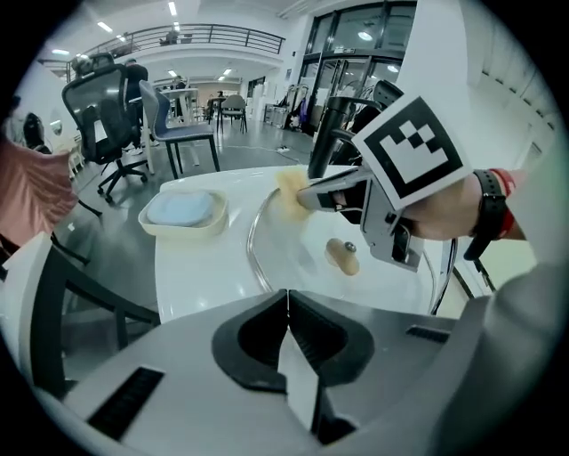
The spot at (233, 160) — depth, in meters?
Depth: 1.427 meters.

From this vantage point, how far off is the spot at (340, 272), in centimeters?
Close to 19.9 centimeters.

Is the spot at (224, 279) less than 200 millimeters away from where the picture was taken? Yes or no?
yes

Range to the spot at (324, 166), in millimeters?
Somewhere near 269 millimeters.

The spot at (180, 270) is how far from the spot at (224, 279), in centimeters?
About 4.8 centimeters, straight-line.

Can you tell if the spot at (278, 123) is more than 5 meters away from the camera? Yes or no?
no

